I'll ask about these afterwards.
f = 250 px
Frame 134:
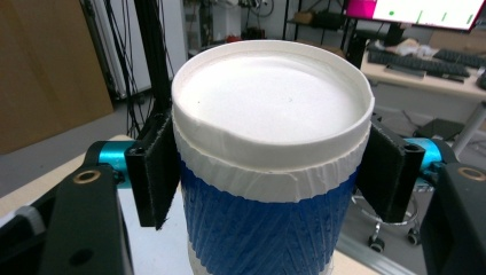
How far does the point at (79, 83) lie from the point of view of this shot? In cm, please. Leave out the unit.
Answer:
172
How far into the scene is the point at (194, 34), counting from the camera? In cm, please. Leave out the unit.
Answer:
284
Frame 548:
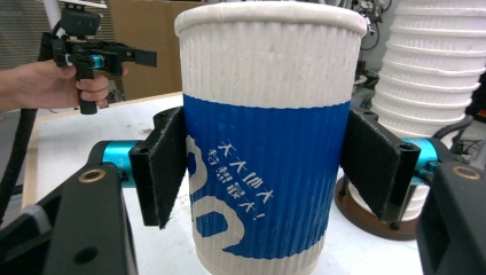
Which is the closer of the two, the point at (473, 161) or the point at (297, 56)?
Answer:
point at (297, 56)
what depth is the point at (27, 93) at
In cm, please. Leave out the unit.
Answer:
35
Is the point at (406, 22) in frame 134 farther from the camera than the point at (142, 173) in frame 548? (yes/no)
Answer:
Yes
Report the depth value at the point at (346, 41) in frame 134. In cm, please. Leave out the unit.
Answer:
267
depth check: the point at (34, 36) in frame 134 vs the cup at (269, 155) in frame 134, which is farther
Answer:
point at (34, 36) in frame 134
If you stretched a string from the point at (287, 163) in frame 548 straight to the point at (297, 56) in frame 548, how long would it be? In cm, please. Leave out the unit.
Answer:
3
